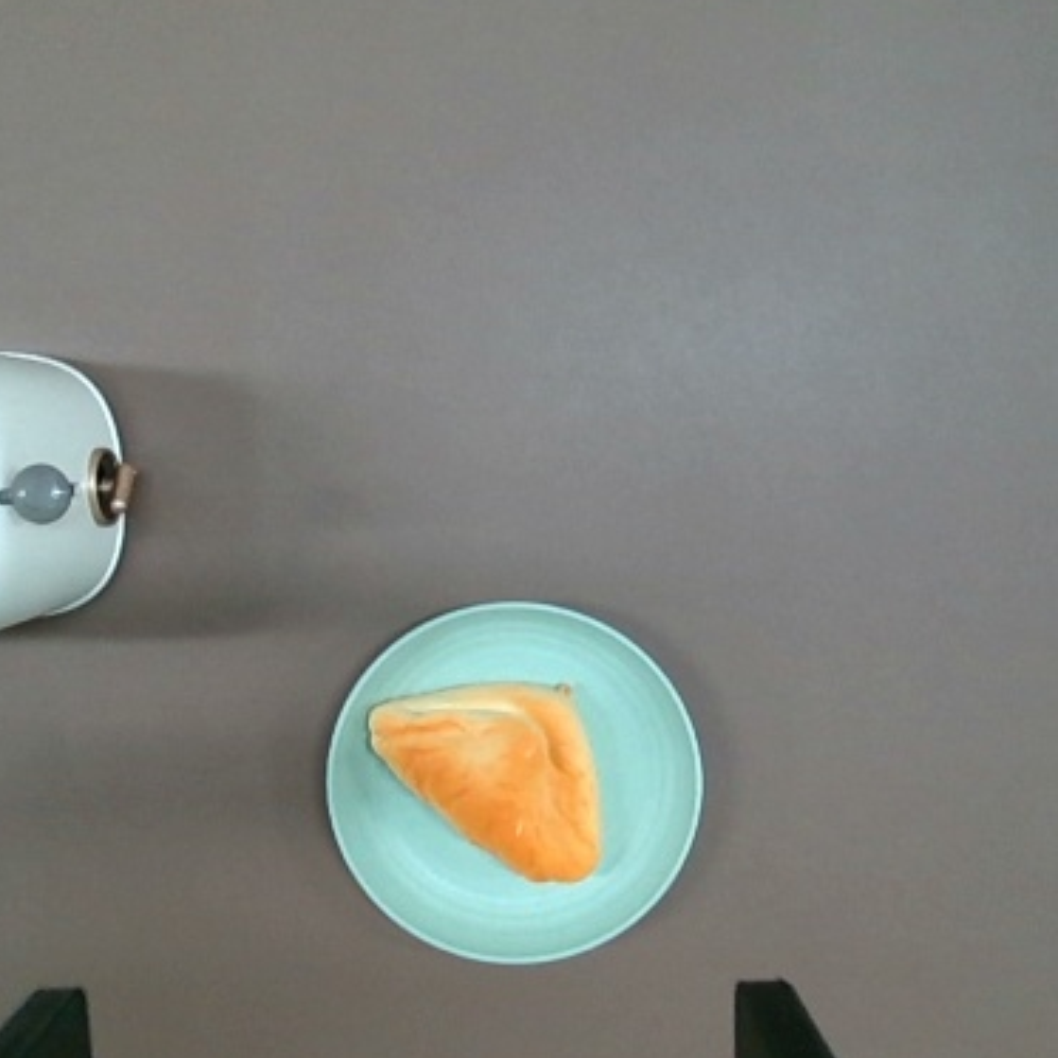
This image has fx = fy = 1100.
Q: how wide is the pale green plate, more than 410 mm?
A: no
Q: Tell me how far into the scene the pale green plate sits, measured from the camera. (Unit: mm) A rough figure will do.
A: 590 mm
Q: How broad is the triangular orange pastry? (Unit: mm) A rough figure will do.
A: 91 mm
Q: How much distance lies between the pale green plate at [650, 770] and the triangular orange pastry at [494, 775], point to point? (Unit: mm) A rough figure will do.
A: 91 mm
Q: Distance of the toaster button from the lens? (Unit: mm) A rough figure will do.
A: 445 mm
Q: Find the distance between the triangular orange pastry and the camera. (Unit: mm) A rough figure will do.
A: 556 mm
